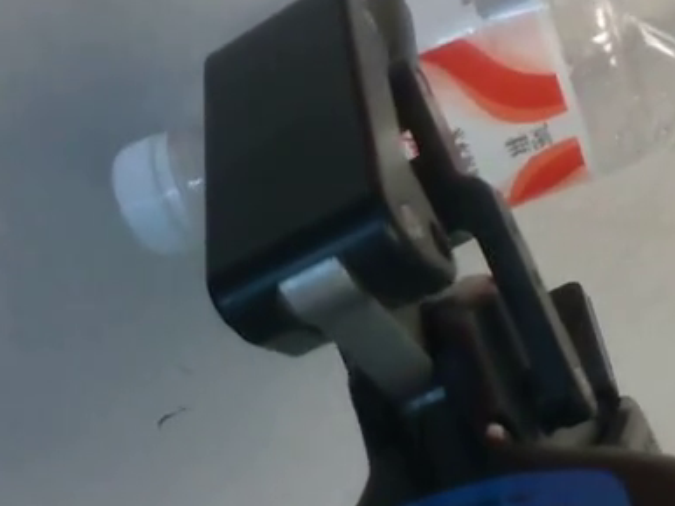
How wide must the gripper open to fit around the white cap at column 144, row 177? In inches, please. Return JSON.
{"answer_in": 0.7}
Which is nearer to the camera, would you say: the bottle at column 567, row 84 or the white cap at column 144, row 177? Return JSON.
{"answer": "bottle"}
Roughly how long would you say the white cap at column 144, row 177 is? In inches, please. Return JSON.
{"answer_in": 1.2}
